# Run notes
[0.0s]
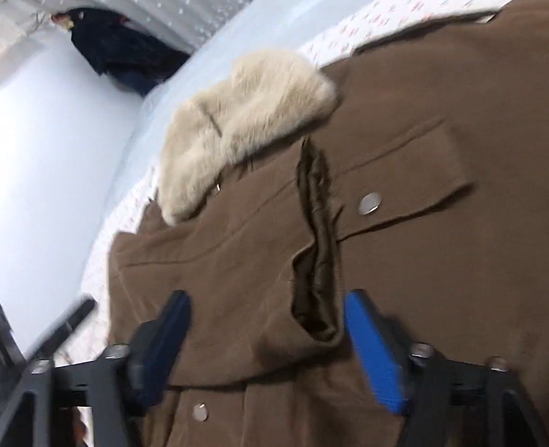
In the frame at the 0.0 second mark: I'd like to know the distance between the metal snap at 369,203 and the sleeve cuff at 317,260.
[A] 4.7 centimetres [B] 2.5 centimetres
[A]
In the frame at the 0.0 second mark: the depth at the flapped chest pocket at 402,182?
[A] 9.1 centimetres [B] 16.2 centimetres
[B]
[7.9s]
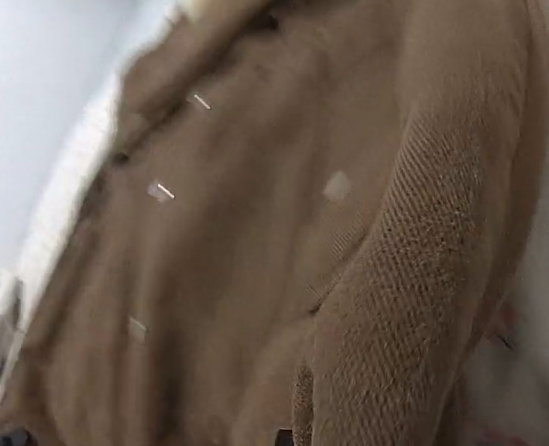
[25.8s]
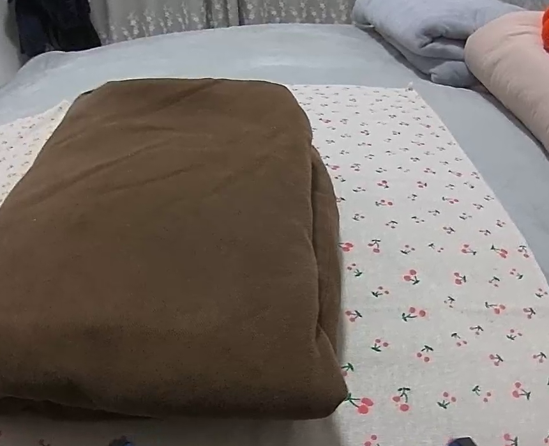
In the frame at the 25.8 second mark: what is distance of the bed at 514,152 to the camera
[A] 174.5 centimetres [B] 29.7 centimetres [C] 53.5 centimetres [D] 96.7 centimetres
[C]
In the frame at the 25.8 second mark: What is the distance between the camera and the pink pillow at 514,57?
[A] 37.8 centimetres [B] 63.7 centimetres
[B]
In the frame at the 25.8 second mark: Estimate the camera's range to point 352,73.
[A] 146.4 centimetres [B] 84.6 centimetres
[B]
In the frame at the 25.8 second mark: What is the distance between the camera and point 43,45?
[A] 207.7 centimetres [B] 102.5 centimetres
[A]
